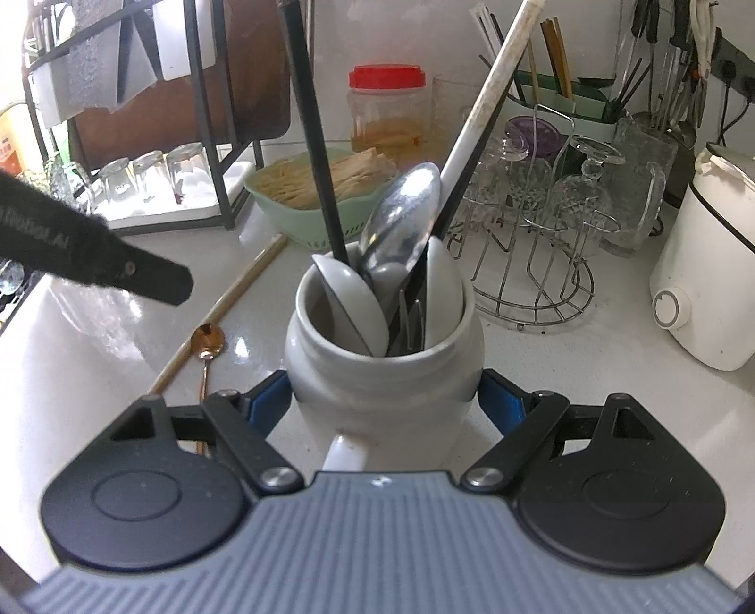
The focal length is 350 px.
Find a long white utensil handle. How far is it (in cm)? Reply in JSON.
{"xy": [494, 88], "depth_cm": 9.6}
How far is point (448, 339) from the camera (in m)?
0.100
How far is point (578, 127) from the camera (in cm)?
33.3
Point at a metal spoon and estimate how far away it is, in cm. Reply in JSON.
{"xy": [208, 339], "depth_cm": 26.1}
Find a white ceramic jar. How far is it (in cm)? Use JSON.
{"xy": [402, 408], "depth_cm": 10.2}
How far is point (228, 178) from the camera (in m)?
0.489
